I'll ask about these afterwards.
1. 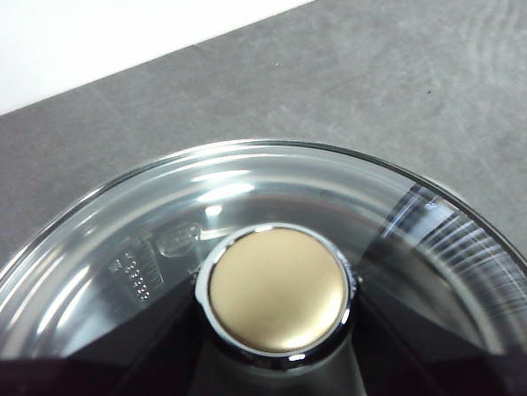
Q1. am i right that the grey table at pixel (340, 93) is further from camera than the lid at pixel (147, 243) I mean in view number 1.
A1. yep

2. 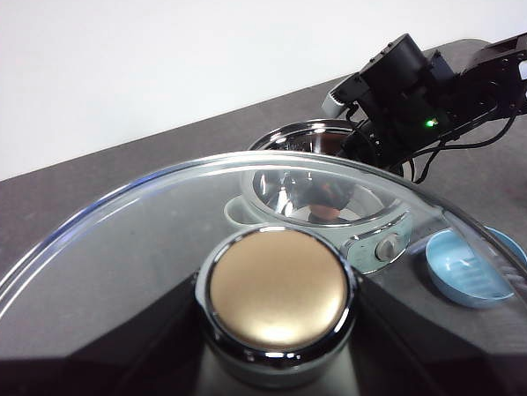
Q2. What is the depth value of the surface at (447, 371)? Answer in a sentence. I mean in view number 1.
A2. From where the picture was taken, the surface at (447, 371) is about 0.067 m away.

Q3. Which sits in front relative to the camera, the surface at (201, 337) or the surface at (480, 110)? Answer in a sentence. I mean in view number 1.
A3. Checking the surface at (201, 337) against the surface at (480, 110), the one with less depth is the surface at (201, 337).

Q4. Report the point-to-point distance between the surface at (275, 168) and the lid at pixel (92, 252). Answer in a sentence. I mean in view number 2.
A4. Taking depth into account, the surface at (275, 168) and the lid at pixel (92, 252) are 0.084 m apart.

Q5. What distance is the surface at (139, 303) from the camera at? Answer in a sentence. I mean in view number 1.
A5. The distance between the camera and the surface at (139, 303) comes out to 0.158 m.

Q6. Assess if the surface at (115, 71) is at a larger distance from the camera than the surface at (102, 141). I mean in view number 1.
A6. yep

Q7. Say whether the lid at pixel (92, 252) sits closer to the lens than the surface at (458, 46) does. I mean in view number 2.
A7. yep

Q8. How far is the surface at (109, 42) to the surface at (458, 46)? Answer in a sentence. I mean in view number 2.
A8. As the crow flies, the surface at (109, 42) to the surface at (458, 46) is 0.895 m.

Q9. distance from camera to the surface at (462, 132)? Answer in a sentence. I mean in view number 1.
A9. From the lens, the surface at (462, 132) is about 0.461 m away.

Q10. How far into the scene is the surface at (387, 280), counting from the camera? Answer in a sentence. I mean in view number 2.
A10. From the lens, the surface at (387, 280) is about 0.549 m away.

